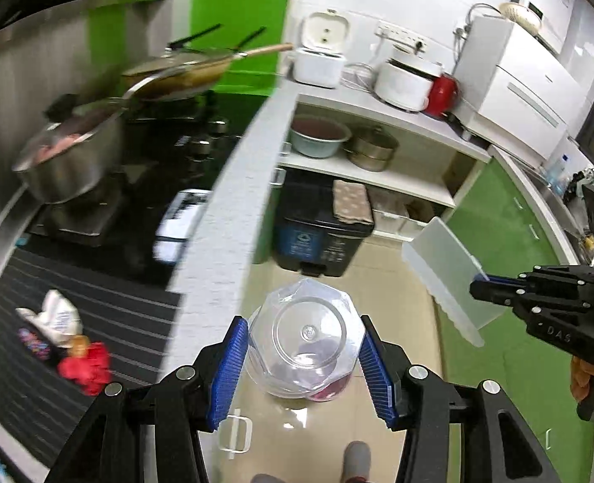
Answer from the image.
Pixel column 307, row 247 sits 1131 millimeters from the camera.
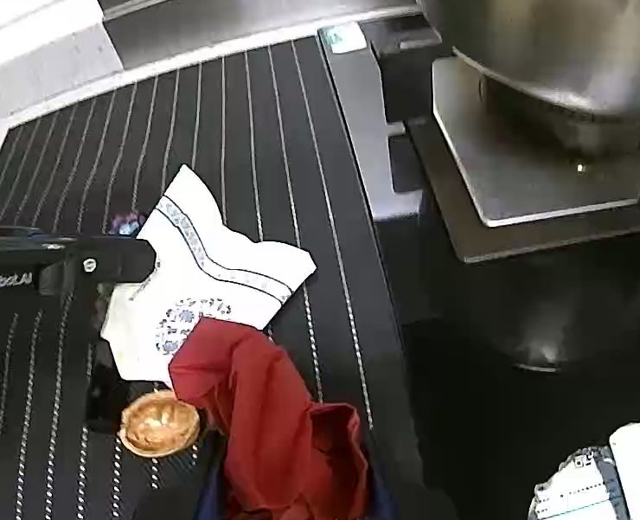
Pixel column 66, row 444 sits 237 millimeters from the camera.
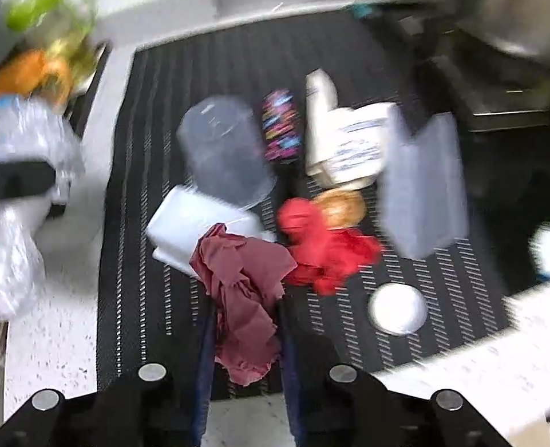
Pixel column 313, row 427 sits 61 millimeters from the camera.
